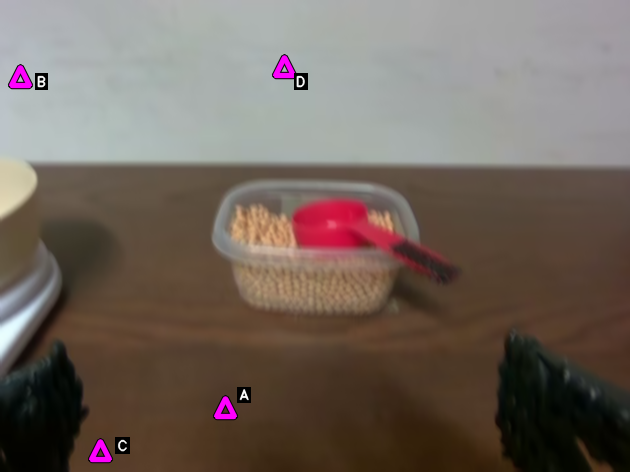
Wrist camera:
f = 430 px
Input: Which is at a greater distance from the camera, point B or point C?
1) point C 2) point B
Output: 2
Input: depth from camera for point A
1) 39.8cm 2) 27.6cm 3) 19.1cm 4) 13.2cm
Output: 2
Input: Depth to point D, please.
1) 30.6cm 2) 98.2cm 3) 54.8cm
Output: 3
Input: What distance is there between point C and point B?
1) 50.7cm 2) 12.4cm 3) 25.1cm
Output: 1
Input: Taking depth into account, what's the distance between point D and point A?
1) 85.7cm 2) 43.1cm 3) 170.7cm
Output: 2
